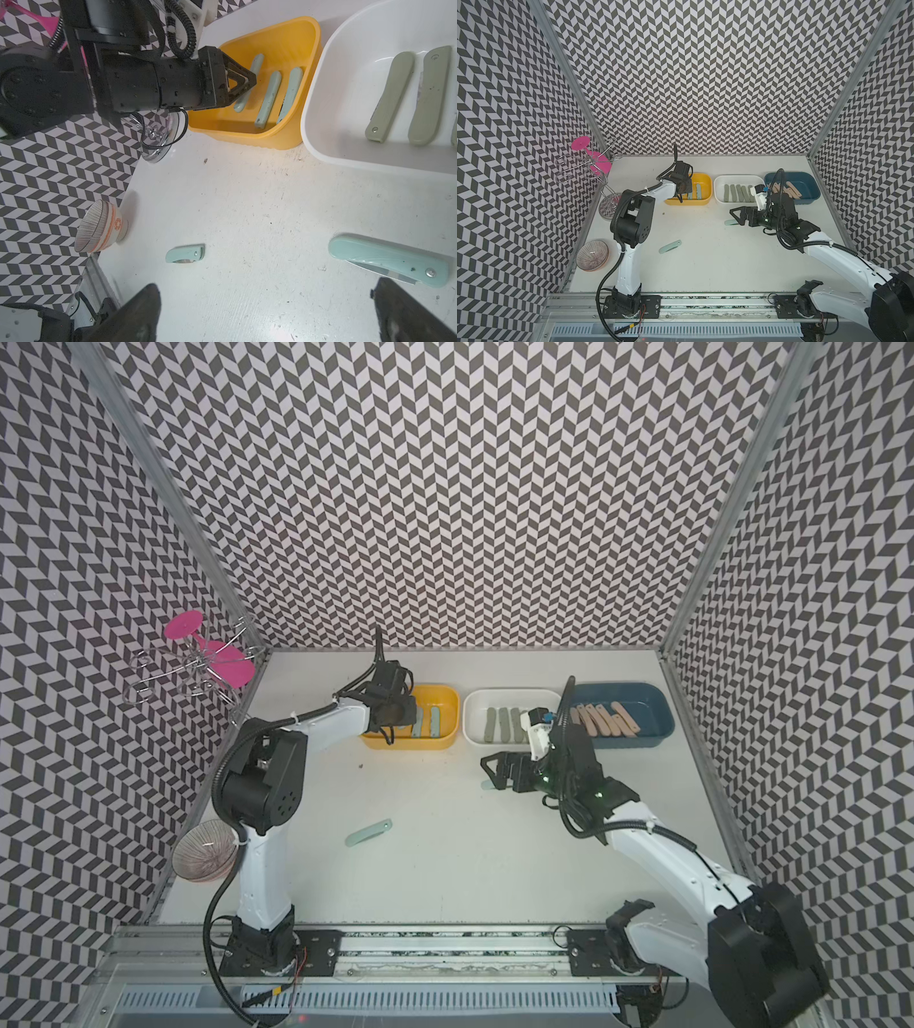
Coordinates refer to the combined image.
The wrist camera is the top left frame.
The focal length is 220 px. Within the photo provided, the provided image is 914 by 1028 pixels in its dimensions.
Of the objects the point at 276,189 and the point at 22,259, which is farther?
the point at 22,259

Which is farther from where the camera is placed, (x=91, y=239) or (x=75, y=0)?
(x=91, y=239)

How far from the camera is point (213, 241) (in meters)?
0.360

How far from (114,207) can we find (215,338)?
1.233ft

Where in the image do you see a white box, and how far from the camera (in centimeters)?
[347, 85], 27.4 centimeters

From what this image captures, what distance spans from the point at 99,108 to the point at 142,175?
0.383 m

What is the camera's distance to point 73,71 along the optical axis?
0.222m

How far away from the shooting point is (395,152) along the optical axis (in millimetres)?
219

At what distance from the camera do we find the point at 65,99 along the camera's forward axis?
22.5 cm

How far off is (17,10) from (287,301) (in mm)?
746

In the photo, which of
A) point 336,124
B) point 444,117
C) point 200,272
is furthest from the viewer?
point 200,272

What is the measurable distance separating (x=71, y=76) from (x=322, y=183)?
11.46 inches

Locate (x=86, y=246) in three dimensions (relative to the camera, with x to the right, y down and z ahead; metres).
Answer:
(-0.303, 0.154, 0.502)

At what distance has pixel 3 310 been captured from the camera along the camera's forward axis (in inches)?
13.70

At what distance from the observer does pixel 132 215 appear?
574mm

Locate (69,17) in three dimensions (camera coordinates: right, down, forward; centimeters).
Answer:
(-14.0, -12.8, 20.7)

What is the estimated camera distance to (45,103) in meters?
0.218

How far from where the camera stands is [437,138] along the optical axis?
0.200m
